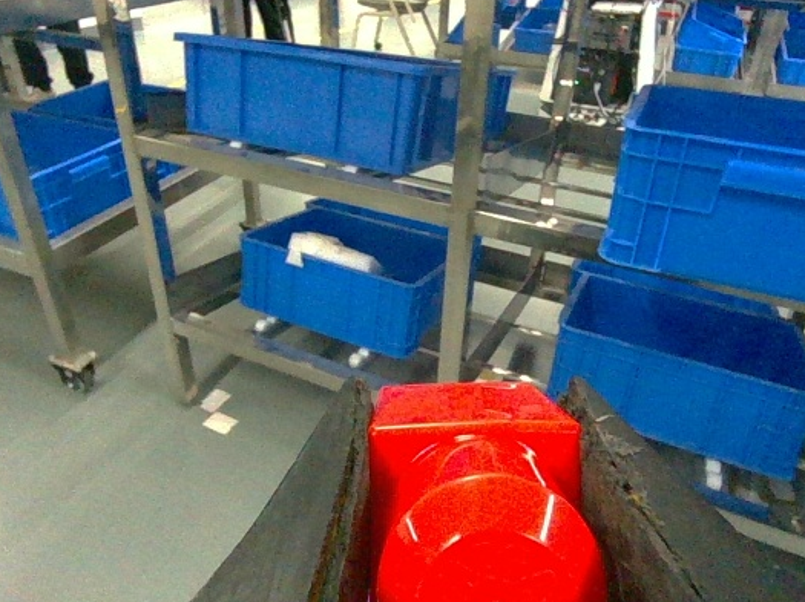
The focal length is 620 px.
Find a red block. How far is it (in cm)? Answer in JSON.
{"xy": [476, 498], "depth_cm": 7.1}
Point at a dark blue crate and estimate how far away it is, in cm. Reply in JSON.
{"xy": [341, 100], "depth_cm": 98.7}
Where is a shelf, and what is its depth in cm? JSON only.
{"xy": [465, 124], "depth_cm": 84.4}
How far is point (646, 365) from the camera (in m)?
1.034
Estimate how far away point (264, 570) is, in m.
0.063
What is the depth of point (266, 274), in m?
1.316
